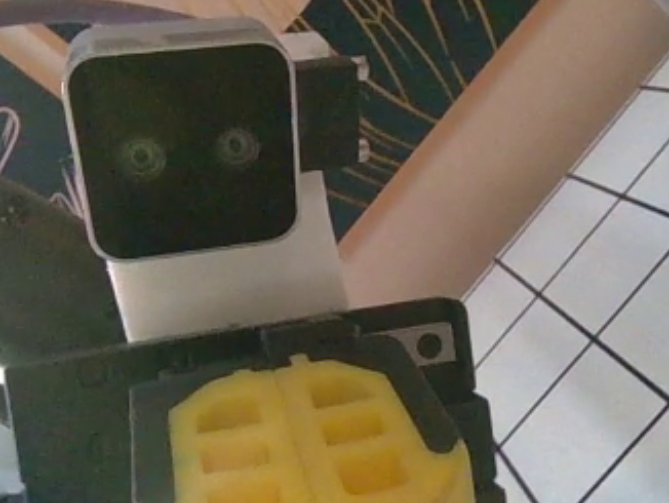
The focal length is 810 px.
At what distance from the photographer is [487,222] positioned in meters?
0.788

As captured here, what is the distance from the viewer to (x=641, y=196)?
0.612m

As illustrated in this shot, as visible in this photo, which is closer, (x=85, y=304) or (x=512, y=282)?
(x=85, y=304)

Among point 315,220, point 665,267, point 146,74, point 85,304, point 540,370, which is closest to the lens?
point 146,74

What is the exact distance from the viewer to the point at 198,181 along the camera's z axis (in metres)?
0.161

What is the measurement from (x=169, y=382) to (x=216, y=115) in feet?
0.168

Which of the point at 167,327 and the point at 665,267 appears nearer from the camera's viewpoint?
the point at 167,327

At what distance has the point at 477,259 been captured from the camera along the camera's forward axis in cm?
79.1

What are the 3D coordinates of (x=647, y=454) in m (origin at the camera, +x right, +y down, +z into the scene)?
(0.173, 0.113, 0.443)

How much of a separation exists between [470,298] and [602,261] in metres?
0.161

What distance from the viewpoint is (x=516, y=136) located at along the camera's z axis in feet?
2.534

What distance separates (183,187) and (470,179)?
0.639 m

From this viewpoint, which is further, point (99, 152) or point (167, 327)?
point (167, 327)

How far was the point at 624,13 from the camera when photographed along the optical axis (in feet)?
2.488

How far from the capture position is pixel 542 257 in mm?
677

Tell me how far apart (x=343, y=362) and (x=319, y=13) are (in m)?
0.620

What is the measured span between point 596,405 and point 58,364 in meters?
0.414

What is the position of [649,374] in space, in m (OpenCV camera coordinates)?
(0.189, 0.074, 0.482)

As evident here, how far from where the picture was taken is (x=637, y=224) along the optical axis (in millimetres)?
592

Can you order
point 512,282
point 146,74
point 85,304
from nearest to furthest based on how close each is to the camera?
1. point 146,74
2. point 85,304
3. point 512,282

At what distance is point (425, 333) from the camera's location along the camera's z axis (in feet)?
0.616

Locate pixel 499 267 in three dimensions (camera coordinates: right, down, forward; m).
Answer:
(0.149, 0.015, 0.728)

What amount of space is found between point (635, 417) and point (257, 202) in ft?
1.228
